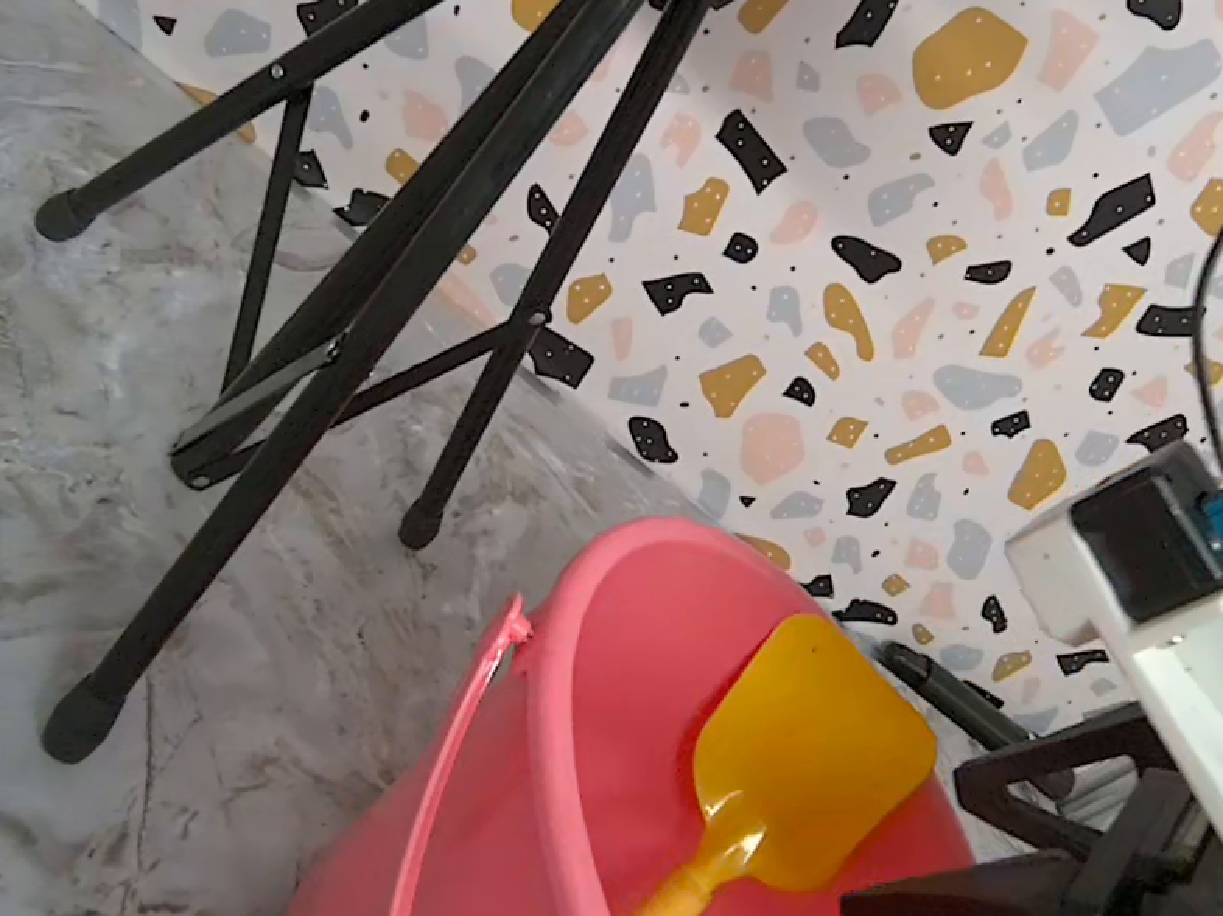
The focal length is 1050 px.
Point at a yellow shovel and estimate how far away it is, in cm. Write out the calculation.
Pixel: (809, 753)
Edges: (694, 763), (825, 885)
Size in pixels = sqrt((825 - 694)^2 + (885 - 763)^2) = 179 px
True size ≈ 6.5 cm
Depth = focal length * true size / size in pixels = 1050 * 6.5 / 179 = 38.1 cm
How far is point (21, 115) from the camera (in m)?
0.49
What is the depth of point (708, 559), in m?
0.38
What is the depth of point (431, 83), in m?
0.62
